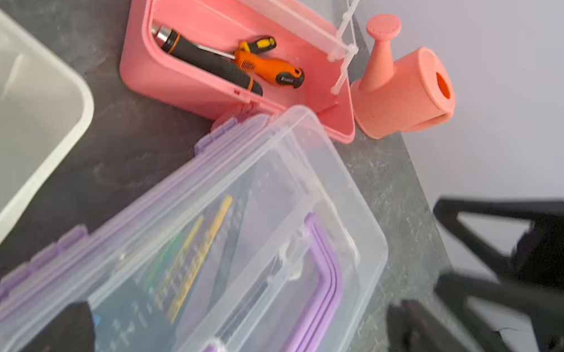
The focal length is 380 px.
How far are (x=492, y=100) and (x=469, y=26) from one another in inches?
4.69

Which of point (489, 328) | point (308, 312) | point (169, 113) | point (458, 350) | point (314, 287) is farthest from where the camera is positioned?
point (169, 113)

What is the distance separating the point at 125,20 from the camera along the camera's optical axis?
34.1 cm

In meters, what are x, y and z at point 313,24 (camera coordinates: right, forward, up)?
(0.033, 0.399, 0.156)

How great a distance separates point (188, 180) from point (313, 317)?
0.367 ft

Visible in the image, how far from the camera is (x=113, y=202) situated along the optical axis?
0.299 m

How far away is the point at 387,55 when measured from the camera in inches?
20.26

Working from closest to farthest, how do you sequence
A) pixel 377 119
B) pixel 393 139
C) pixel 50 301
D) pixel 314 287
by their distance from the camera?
1. pixel 50 301
2. pixel 314 287
3. pixel 377 119
4. pixel 393 139

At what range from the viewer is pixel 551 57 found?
0.589 meters

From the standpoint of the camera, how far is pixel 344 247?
0.311 meters

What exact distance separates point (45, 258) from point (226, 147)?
0.127m

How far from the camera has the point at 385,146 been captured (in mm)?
638

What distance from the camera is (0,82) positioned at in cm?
24.1

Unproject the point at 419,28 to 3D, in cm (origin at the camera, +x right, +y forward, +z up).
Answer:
(24.2, 67.5, 24.8)

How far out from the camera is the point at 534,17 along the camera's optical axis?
588 mm

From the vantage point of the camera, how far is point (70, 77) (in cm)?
22.0

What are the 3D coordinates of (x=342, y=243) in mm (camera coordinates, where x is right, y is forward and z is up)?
(44, 310, -46)

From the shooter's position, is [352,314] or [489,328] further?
[352,314]

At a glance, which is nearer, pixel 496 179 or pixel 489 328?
pixel 489 328

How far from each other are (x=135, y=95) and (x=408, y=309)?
0.303 metres

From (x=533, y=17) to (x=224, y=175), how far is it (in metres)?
0.574

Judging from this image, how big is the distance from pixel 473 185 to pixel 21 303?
674 millimetres

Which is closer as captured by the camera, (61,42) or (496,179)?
(61,42)
